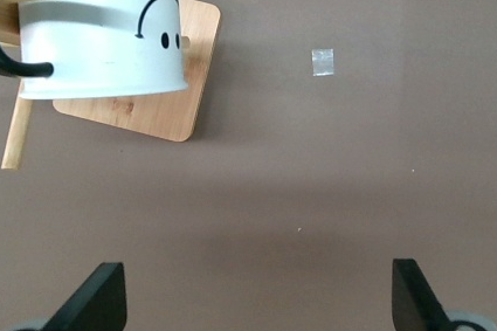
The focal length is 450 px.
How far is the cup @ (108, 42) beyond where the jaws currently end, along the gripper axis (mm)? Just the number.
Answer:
77
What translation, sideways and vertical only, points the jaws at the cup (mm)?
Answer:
left by 84, then up by 85
